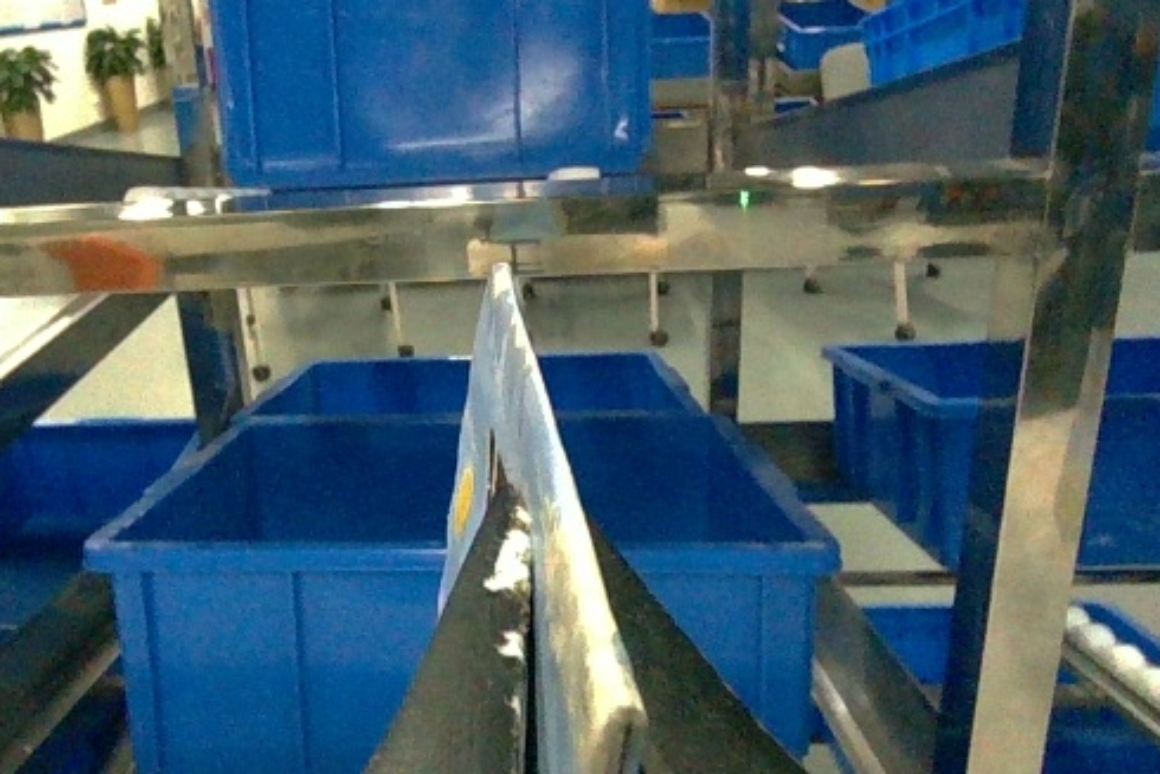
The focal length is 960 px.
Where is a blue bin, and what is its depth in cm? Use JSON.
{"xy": [453, 60], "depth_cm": 71.4}
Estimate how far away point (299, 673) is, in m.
0.61
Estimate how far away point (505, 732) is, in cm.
6.7
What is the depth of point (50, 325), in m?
0.93
